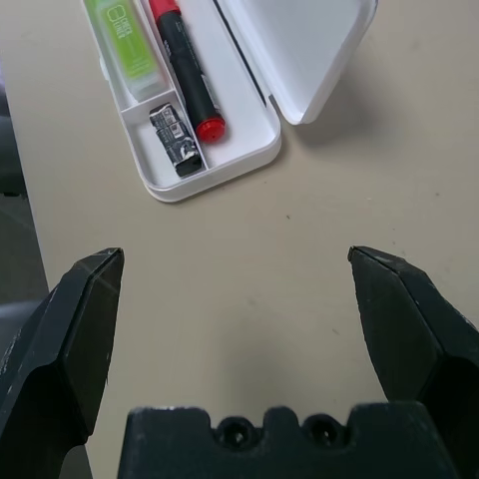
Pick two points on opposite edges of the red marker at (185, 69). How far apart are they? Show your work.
True span ≈ 1.5 cm
Edges: (175, 74), (199, 64)
Span in pixels = √((199 - 175)² + (74 - 64)²) = 26 px
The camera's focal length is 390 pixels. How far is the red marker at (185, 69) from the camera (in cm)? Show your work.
Depth = focal length · true span / span in pixels = 390 · 1.5 / 26 = 22.5 cm
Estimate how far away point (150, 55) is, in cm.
25.2
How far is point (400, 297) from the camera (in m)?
0.092
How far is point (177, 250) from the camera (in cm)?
22.7
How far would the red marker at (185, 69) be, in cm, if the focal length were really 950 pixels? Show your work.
Depth = focal length · true span / span in pixels = 950 · 1.5 / 26 = 54.8 cm
